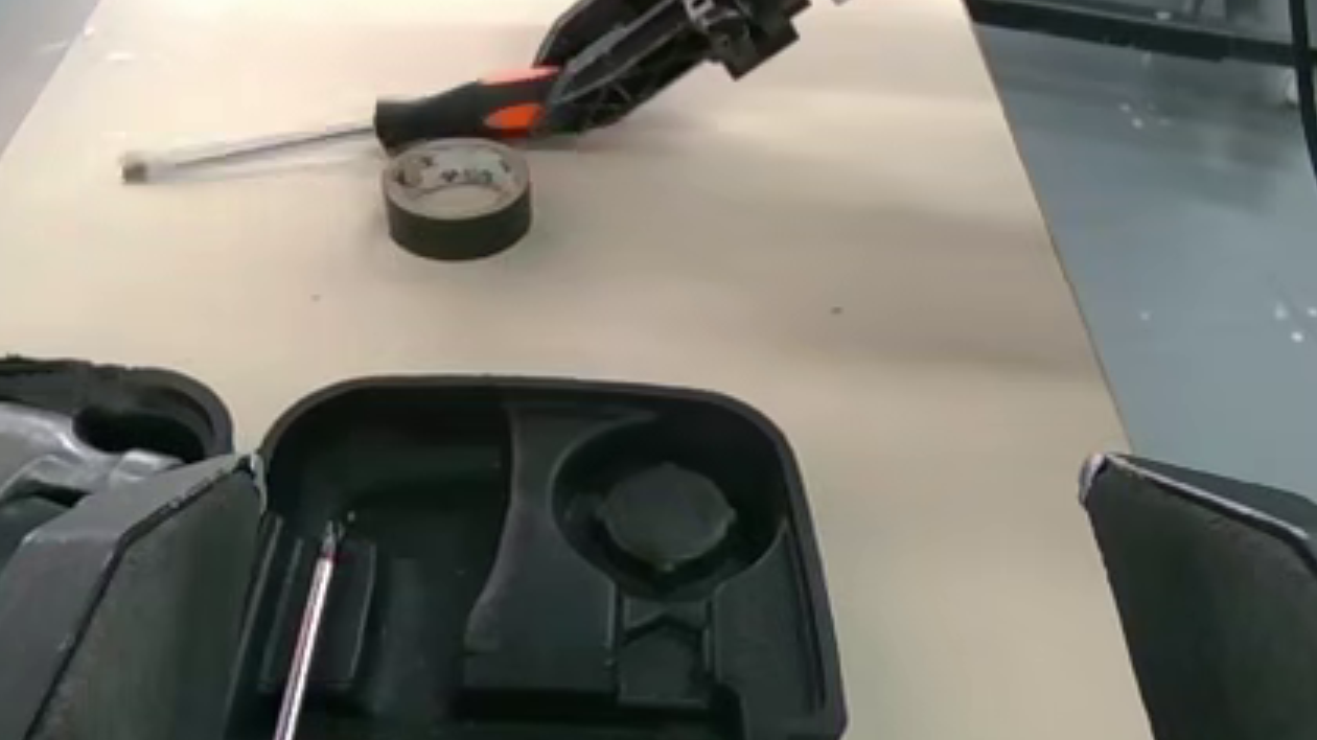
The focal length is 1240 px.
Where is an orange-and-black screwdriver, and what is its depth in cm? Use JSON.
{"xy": [503, 105], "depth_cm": 46.2}
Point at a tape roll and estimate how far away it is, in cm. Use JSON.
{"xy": [456, 195], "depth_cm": 42.9}
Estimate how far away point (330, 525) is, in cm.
31.1
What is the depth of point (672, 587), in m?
0.305
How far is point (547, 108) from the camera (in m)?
0.462
